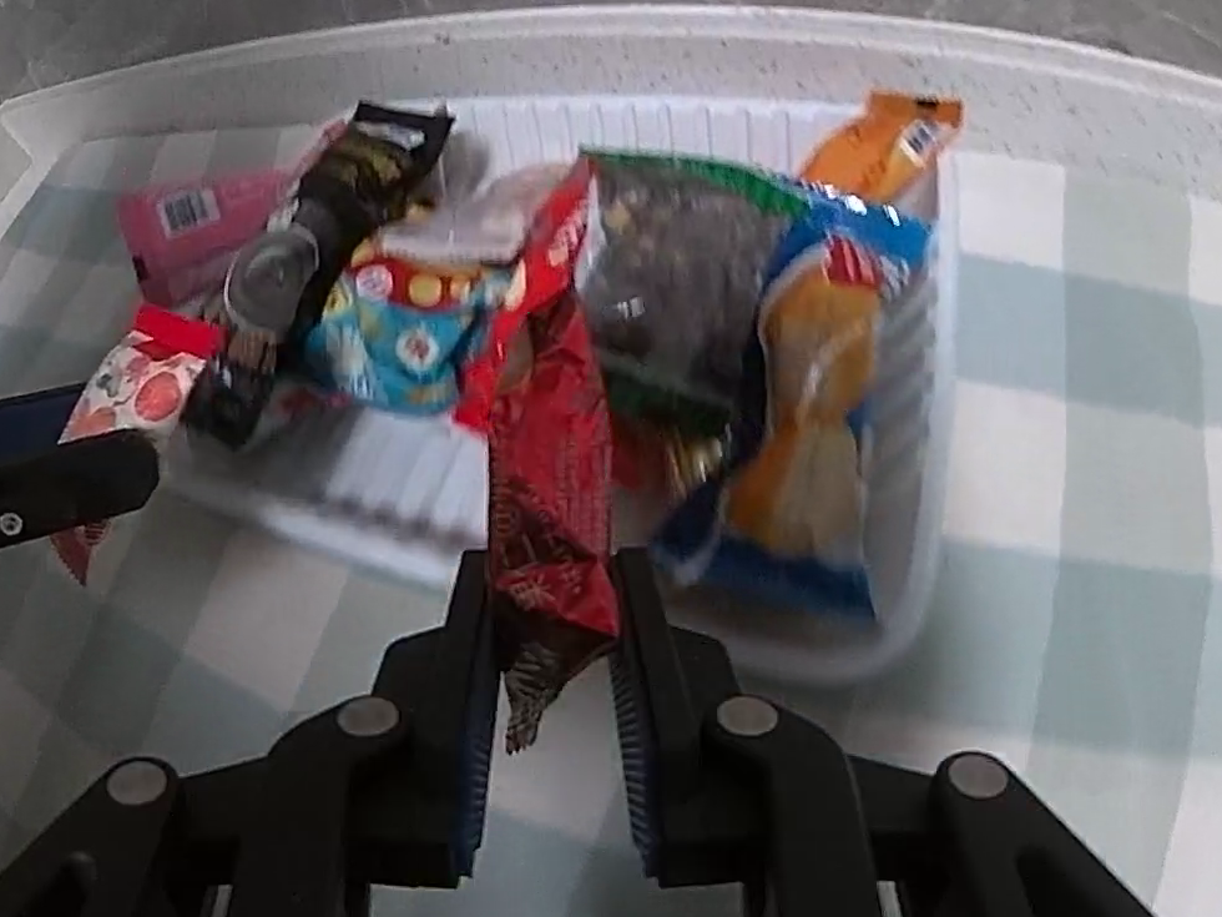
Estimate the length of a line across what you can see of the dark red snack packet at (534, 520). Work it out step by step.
Real span ≈ 1.7 cm
Opposite edges: (489, 522), (610, 517)
Span in the image = √((610 − 489)² + (522 − 517)²) = 121 px
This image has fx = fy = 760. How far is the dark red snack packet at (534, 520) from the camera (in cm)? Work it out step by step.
Depth = focal length × real span / span in the image = 760 × 1.7 / 121 = 10.7 cm
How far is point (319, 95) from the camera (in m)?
0.360
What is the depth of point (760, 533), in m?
0.165
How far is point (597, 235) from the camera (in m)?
0.206
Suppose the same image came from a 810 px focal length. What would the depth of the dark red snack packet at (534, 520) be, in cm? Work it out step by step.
Depth = focal length × real span / span in the image = 810 × 1.7 / 121 = 11.4 cm
